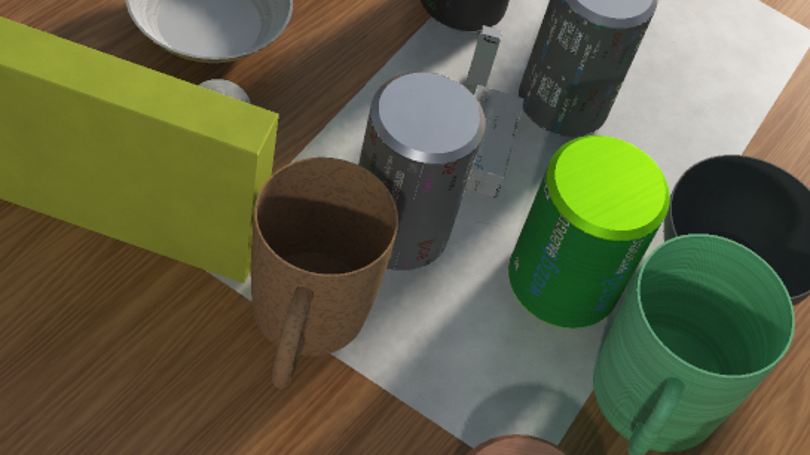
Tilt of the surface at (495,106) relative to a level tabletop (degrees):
0 degrees
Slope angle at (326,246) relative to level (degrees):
84 degrees
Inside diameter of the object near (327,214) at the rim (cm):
7.6 cm
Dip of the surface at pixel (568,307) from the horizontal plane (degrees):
90 degrees
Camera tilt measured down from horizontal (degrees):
56 degrees
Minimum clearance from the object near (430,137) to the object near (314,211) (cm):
0.8 cm
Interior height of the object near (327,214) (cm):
9.2 cm
